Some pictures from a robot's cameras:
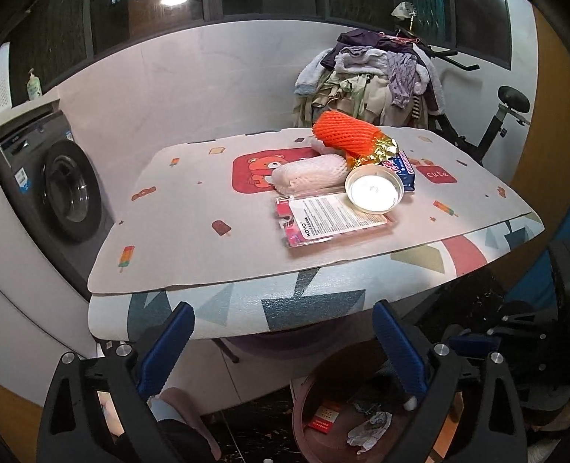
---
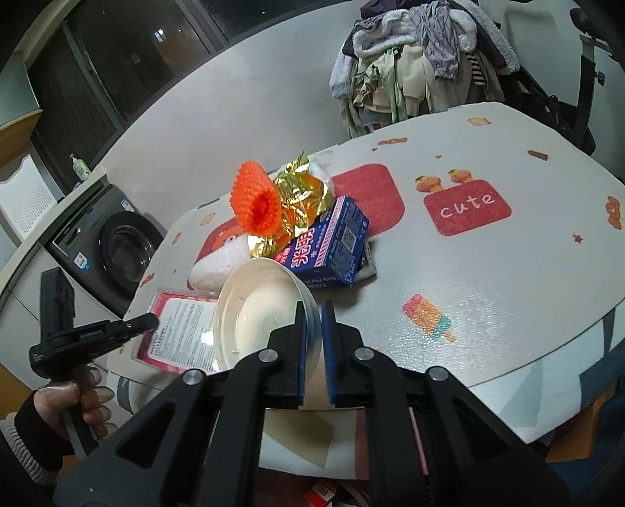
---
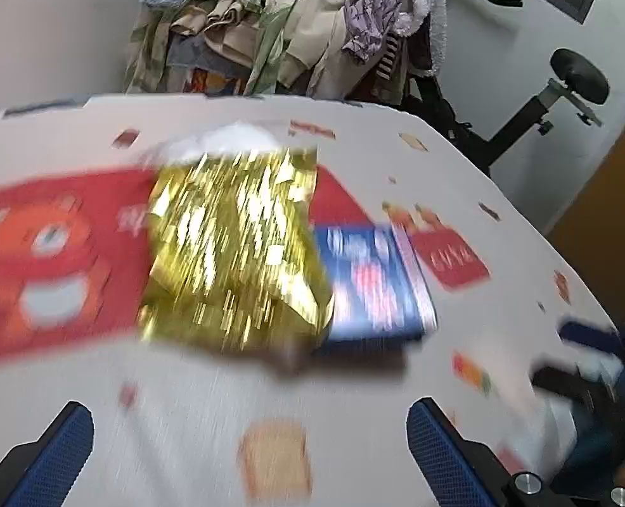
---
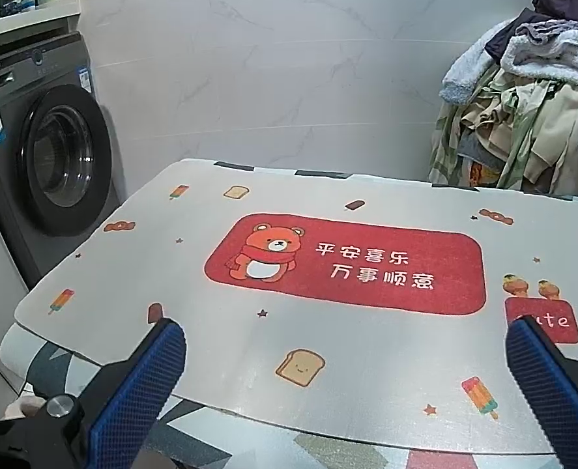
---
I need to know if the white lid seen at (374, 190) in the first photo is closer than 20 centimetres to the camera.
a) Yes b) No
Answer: b
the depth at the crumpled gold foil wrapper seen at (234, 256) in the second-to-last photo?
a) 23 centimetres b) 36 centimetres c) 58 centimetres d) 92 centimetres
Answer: a
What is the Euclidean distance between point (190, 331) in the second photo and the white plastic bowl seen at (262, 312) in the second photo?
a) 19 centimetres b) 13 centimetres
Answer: b
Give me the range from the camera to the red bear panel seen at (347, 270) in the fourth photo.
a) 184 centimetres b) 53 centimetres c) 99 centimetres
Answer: b
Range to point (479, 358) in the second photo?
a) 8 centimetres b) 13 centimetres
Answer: b
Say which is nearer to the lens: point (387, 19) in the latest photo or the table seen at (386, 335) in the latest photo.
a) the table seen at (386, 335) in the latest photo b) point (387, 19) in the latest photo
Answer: a
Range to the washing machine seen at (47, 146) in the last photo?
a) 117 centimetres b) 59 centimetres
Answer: a
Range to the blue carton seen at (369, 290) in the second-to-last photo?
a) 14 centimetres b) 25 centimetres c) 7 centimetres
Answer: b
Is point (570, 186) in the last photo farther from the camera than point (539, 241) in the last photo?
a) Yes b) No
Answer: a
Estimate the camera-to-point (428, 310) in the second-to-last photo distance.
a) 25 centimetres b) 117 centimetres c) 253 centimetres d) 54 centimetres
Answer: a
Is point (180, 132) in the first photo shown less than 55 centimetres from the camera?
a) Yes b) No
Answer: b
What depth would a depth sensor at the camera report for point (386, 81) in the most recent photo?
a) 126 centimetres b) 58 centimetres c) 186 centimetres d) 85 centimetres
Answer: a
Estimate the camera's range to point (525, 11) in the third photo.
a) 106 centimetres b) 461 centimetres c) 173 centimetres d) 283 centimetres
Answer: a
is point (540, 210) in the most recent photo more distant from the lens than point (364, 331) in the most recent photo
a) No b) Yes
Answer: b
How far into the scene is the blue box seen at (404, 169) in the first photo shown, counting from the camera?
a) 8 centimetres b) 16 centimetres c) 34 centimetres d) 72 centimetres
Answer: c
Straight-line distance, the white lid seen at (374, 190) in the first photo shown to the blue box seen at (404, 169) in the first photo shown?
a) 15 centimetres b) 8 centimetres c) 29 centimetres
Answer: b
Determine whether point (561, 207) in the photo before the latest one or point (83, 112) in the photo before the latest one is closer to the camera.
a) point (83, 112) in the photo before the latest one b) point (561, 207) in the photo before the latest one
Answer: a
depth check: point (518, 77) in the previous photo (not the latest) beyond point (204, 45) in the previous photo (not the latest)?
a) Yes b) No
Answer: a
